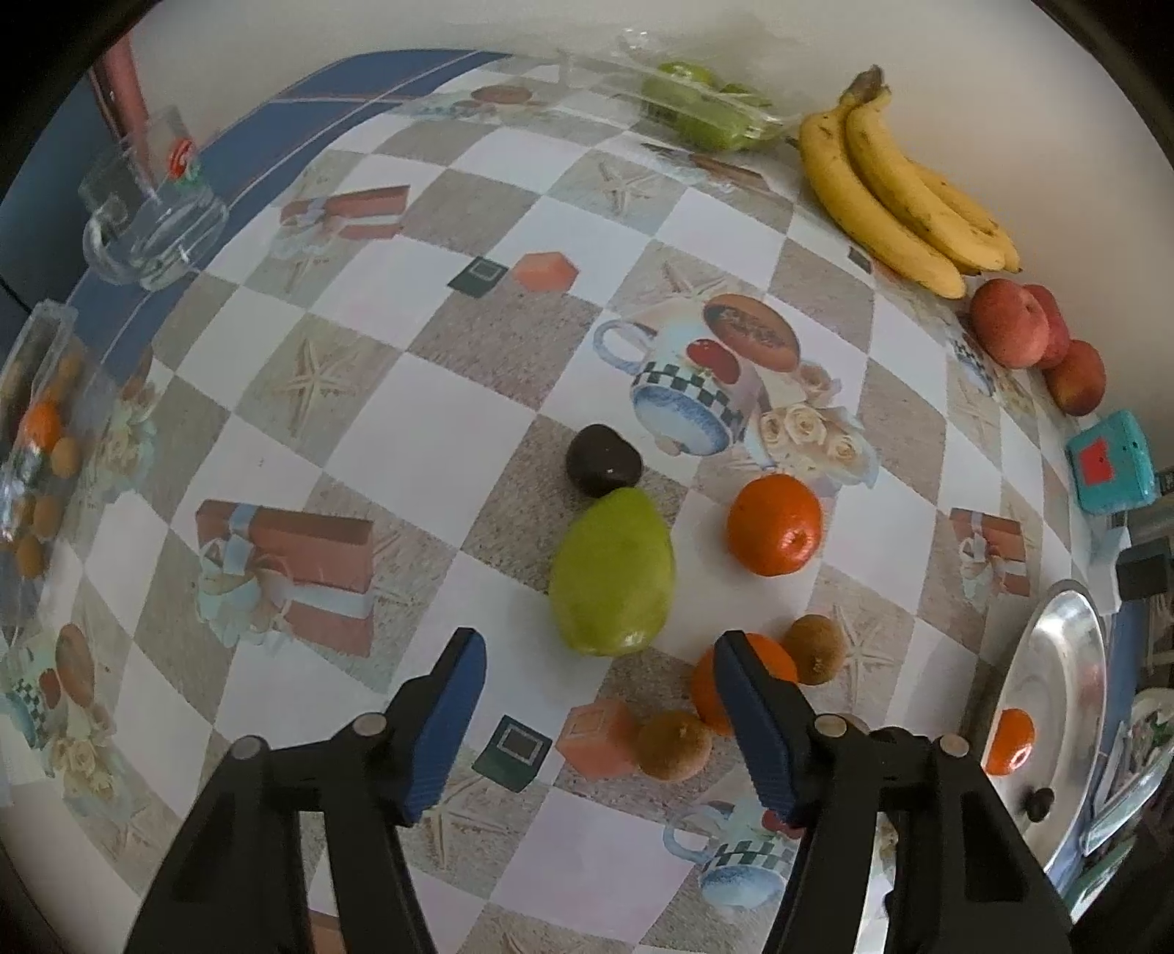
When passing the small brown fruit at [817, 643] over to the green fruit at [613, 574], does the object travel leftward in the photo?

Yes.

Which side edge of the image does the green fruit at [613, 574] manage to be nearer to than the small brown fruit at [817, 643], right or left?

Left.

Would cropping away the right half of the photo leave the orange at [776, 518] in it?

No.

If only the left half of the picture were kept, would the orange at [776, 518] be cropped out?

Yes.

